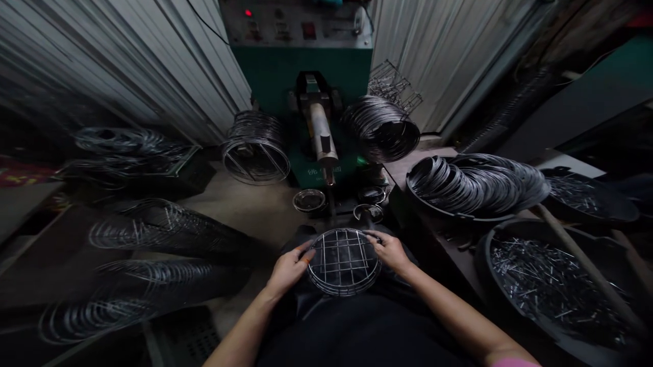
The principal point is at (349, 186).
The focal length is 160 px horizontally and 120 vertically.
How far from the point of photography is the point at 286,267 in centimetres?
30.9

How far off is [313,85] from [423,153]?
66.0 centimetres

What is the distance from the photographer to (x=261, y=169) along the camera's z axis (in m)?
0.550

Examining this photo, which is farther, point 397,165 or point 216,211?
point 216,211

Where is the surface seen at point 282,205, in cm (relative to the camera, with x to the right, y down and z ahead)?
(-47.5, 17.7, 114.7)

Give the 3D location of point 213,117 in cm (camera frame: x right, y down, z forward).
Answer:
(-85.1, -57.8, 101.8)

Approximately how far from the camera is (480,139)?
1459 millimetres

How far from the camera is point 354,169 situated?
0.914 meters

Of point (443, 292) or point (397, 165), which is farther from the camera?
point (397, 165)

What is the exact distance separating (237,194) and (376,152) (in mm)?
1131

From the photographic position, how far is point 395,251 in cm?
33.7

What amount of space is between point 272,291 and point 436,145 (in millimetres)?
1899

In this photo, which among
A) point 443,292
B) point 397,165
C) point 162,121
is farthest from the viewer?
point 162,121

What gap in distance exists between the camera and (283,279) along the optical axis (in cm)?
29.1

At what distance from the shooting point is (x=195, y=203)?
112.6cm

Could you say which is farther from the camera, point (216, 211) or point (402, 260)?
point (216, 211)

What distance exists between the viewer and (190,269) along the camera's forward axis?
0.532 metres

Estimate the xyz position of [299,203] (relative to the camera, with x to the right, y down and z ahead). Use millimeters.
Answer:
(-301, 135, 983)

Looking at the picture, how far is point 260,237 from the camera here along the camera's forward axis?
1.004 metres

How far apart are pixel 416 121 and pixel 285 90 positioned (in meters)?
1.325

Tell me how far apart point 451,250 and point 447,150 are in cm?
68.2

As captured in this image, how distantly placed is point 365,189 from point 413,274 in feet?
2.652

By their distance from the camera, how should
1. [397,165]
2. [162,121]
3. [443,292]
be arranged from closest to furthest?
[443,292]
[397,165]
[162,121]
